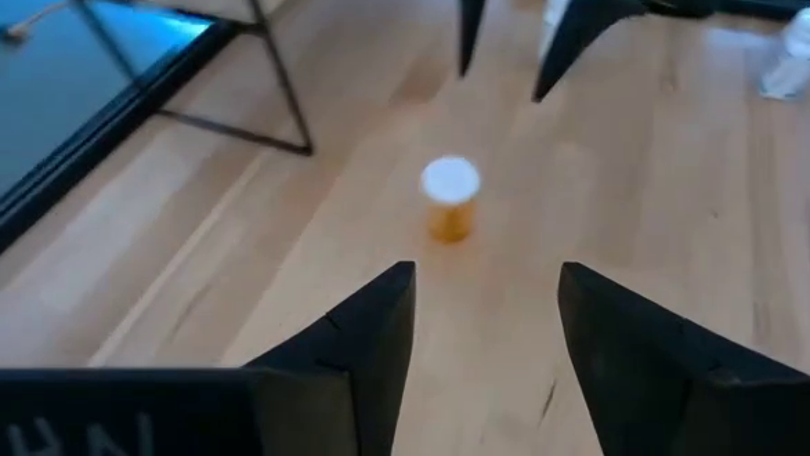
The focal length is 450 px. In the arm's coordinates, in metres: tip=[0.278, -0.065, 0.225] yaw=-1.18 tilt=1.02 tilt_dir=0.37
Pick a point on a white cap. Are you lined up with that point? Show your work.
White cap: at (449, 177)
Going straight down, the gripper lands: below the picture
Error right in the picture ≈ -0.002 m
Error up in the picture ≈ 0.186 m
Picture right, in the arm's axes = (cos(yaw), sin(yaw)) = (cos(-1.18), sin(-1.18)) = (0.381, -0.925)
Picture up, in the arm's axes = (-sin(yaw), cos(yaw)) = (0.925, 0.381)
Move = error right × picture right + error up × picture up = -0.002 × (0.381, -0.925) + 0.186 × (0.925, 0.381) = (0.171, 0.073) m
Target = tip + move = (0.278, -0.065) + (0.171, 0.073) = (0.449, 0.008) m
Length of the move = √(0.171² + 0.073²) = 0.186 m
Lined up (within 0.02 m)? 0.186 ≥ 0.02, so no
